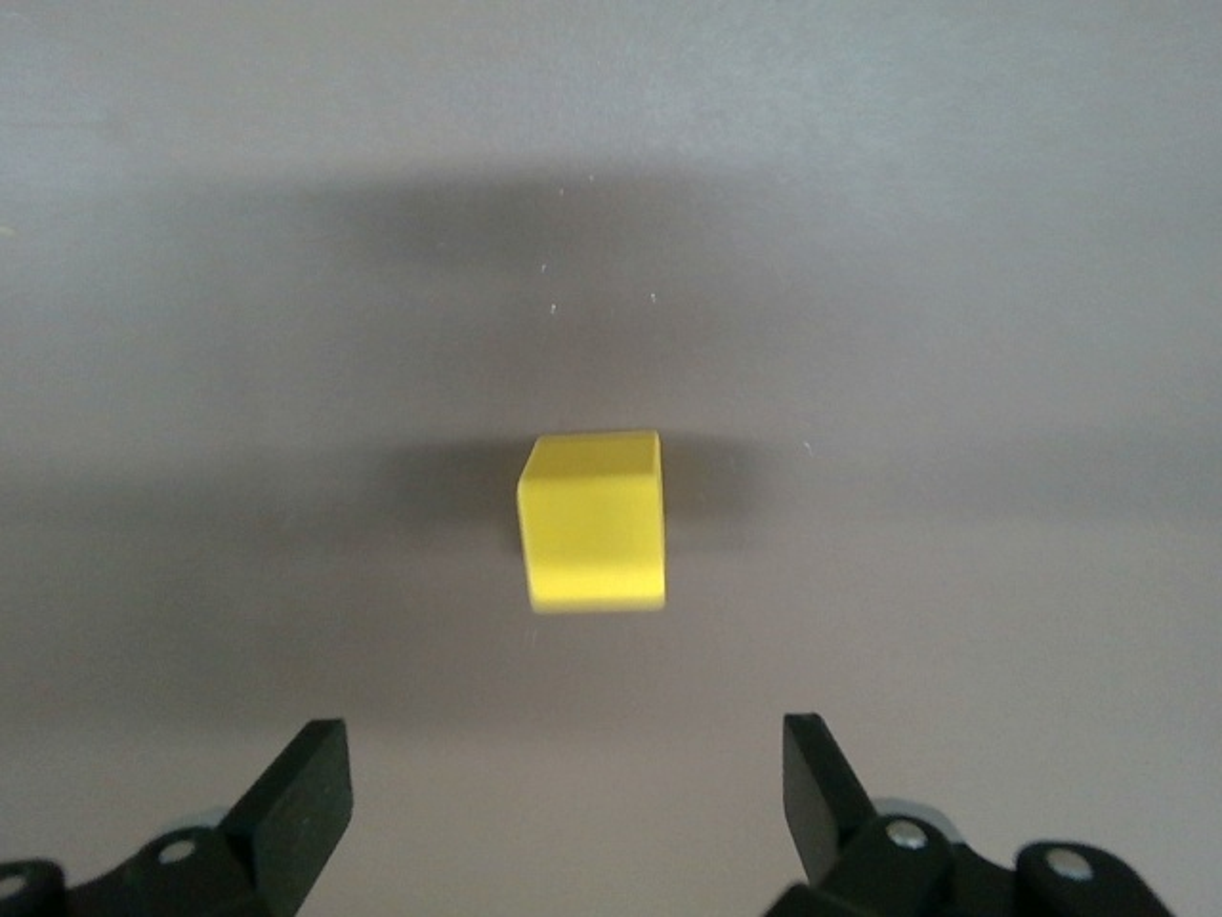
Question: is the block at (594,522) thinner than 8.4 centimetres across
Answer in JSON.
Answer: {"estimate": true}

